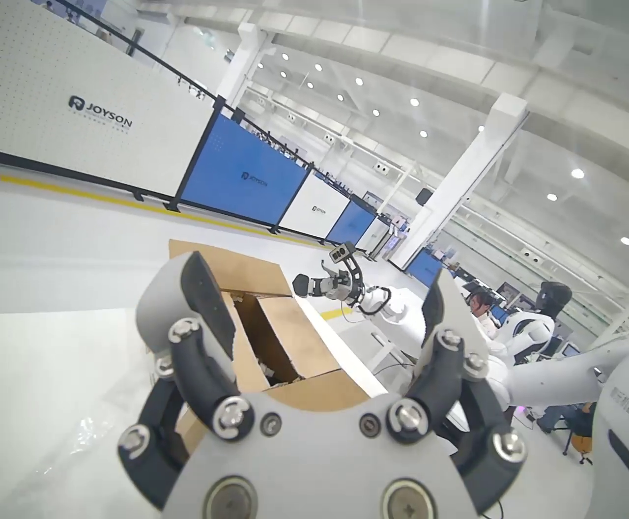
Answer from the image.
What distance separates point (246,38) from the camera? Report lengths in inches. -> 197.4 in
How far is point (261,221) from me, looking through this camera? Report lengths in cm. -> 344.1 cm
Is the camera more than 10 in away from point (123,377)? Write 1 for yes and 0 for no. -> 1
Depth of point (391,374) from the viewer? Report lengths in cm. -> 224.2 cm
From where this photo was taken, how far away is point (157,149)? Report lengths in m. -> 2.009 m
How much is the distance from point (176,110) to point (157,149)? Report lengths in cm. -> 37.3 cm
